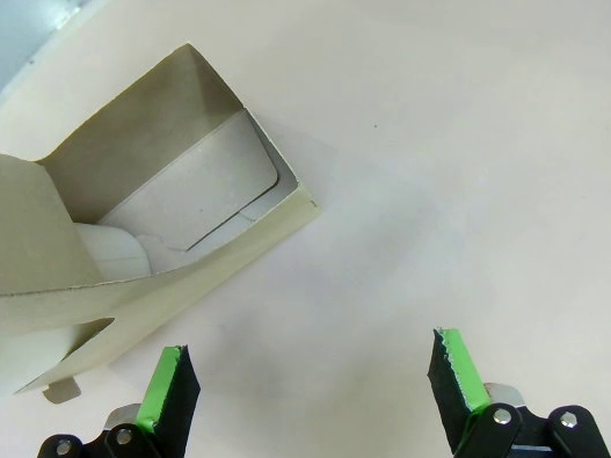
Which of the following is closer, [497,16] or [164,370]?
[164,370]

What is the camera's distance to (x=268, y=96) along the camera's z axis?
258 millimetres

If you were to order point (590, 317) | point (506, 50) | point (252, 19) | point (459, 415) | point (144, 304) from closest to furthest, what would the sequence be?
point (459, 415)
point (144, 304)
point (590, 317)
point (506, 50)
point (252, 19)

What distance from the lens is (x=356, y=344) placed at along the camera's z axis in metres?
0.236

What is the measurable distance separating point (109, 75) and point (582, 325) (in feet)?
1.208

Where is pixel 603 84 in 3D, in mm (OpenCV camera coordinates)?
(206, -102, 227)

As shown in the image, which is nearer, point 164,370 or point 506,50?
point 164,370

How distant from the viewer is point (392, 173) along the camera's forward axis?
243 millimetres

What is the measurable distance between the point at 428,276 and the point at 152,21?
0.875 feet

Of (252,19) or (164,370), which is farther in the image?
(252,19)

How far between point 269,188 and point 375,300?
91 millimetres

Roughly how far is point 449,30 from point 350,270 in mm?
170

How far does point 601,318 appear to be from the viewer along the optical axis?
0.703ft

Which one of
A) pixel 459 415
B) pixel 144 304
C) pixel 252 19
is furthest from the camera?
pixel 252 19

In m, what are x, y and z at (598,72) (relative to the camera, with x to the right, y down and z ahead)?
(0.204, -0.110, 0.229)

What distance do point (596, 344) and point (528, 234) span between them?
0.087 metres

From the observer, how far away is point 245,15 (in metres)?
0.268

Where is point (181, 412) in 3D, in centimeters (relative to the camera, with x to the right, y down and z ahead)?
(-3.7, 5.4, 11.3)

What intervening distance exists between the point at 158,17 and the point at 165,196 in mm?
142

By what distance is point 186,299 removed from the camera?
0.734 ft

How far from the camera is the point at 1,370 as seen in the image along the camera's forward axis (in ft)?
0.380

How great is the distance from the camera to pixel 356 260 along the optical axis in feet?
0.789

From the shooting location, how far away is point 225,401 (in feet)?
0.797
